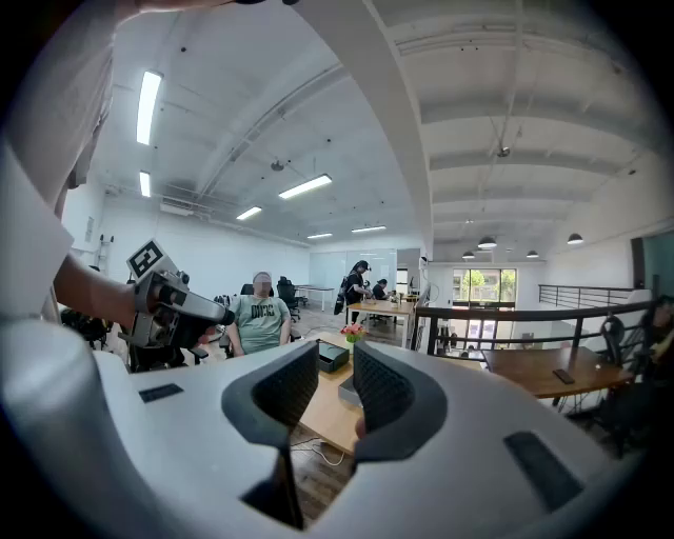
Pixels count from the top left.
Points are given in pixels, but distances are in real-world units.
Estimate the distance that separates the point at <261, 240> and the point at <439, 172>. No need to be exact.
I'd say 6.0 metres.

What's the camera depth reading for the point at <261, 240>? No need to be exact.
That's 5.6 metres.

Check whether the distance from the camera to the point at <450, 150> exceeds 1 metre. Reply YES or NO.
YES.

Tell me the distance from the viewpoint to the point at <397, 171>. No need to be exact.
That's 3.2 metres.

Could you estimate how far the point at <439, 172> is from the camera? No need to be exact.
Roughly 2.9 metres.

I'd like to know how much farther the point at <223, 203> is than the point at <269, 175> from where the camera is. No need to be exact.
It's 0.9 metres farther away.

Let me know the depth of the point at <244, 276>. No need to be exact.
Its depth is about 5.0 metres.

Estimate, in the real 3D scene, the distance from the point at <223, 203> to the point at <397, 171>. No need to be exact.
Roughly 5.2 metres in a straight line.

